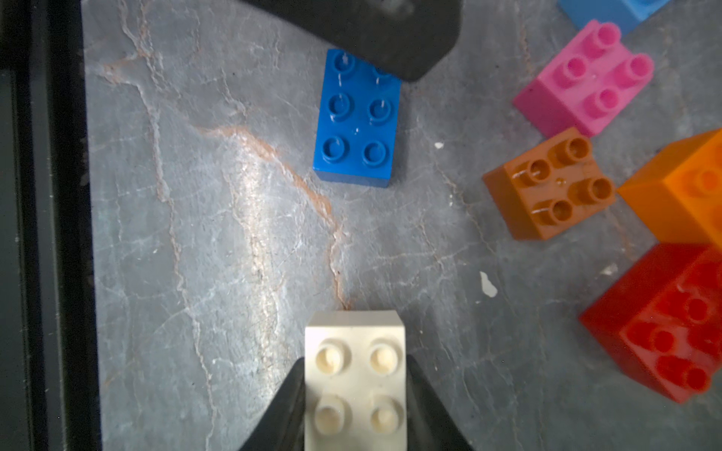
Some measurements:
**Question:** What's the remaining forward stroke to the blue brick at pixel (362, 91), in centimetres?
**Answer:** 5.1

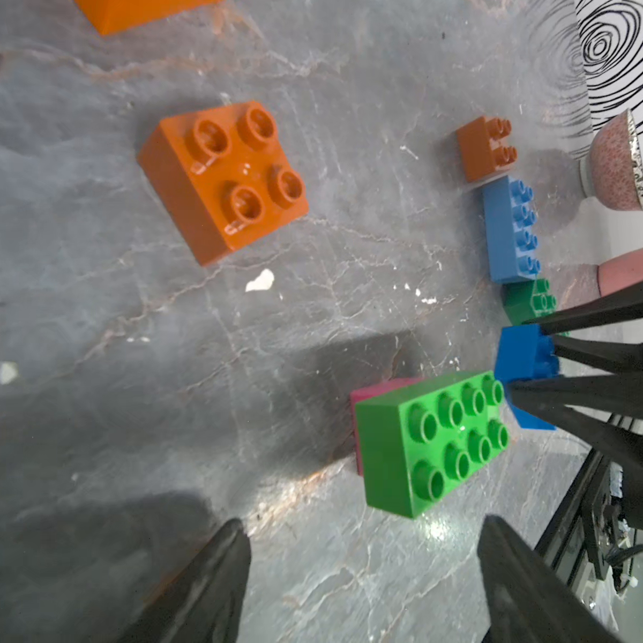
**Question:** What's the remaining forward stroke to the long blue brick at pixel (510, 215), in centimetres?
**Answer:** 17.8

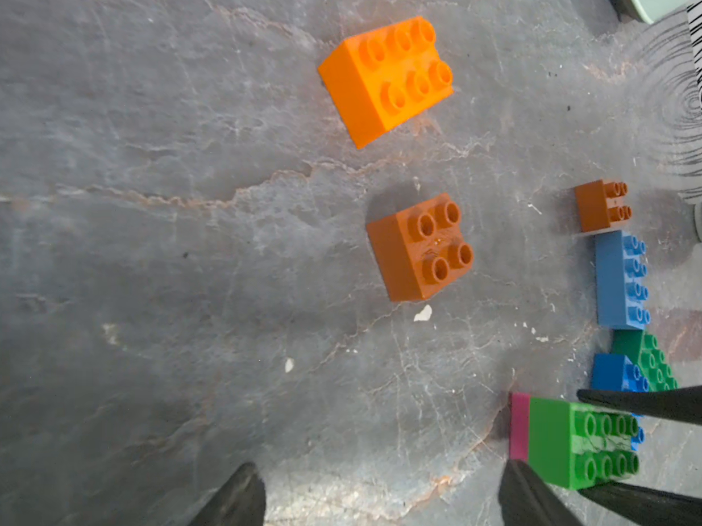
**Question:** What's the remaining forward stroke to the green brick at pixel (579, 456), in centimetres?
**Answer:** 4.4

